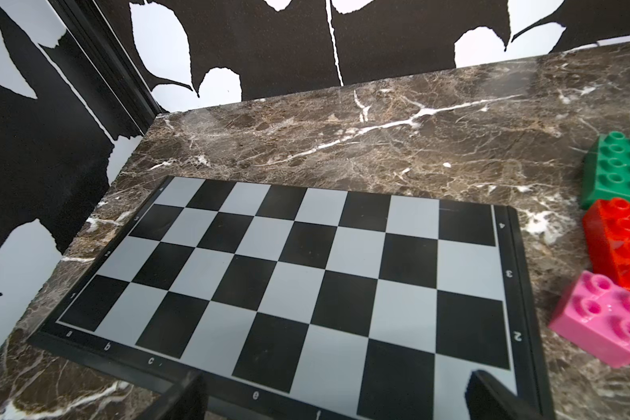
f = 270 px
From the camera's point of view, which way should the gripper move to get away from the green toy block @ (619, 166), left or right?
Answer:
left
Scanning the camera image from right to left, does the lego @ (603, 318) show up later than the gripper?
Answer:
no
Mirror this picture across its vertical midline: is the lego @ (603, 318) now left or right of centre?
Answer:
left
